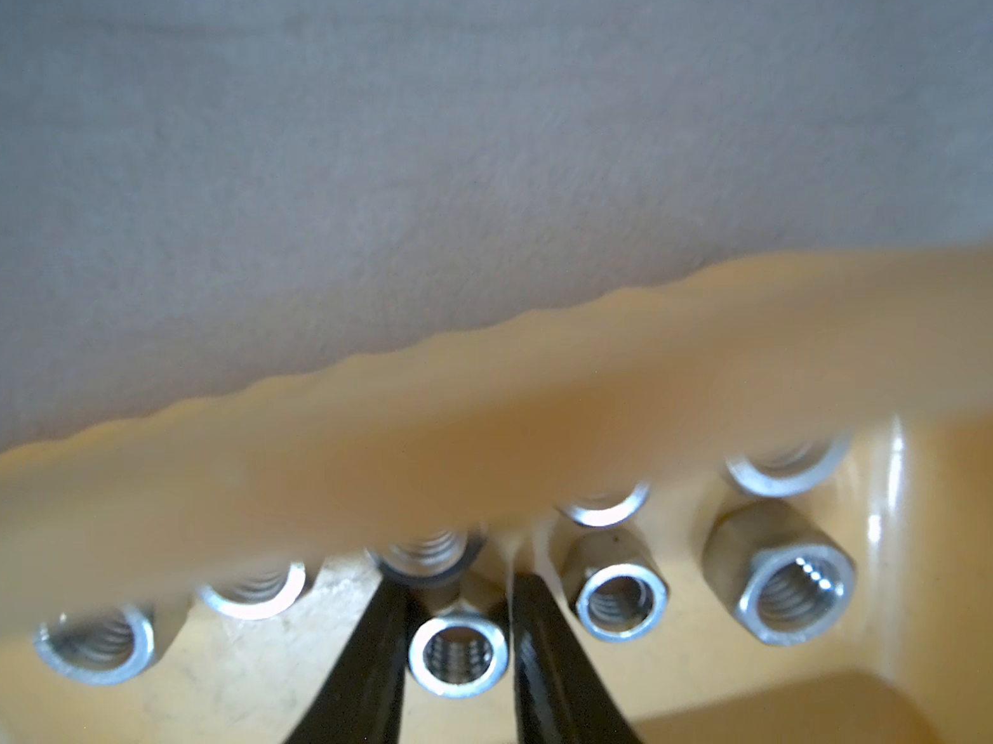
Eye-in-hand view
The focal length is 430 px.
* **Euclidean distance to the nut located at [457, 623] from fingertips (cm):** 1.0
